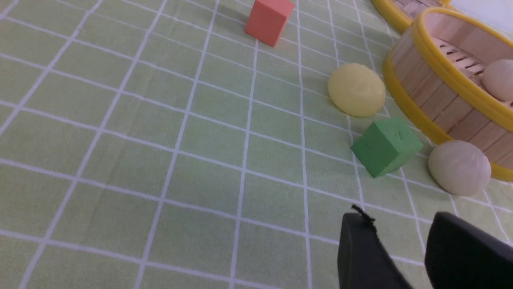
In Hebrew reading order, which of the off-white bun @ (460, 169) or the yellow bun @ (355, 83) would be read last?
the yellow bun
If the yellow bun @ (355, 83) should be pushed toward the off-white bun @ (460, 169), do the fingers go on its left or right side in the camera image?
left
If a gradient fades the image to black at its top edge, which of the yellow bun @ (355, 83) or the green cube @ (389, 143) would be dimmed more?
the yellow bun
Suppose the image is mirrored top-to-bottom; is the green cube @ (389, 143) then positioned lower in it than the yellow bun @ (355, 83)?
no
